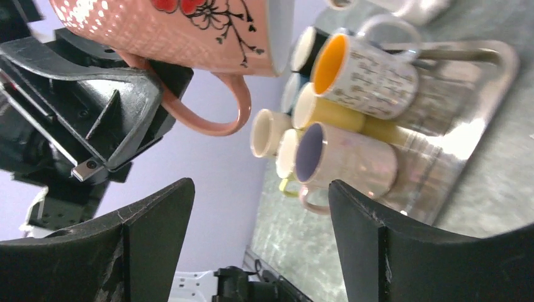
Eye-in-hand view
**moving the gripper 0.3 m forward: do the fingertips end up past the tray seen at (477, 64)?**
Yes

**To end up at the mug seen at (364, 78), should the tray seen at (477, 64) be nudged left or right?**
Left

